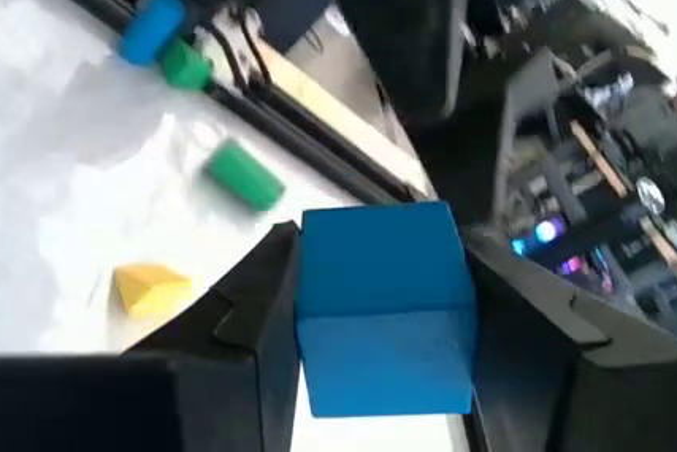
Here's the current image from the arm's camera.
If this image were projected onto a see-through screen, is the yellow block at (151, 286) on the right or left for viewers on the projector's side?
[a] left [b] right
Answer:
[a] left
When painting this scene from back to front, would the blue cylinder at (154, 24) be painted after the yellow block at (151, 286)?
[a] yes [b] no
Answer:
[b] no
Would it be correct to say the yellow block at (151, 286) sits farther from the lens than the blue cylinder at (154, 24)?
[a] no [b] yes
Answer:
[a] no
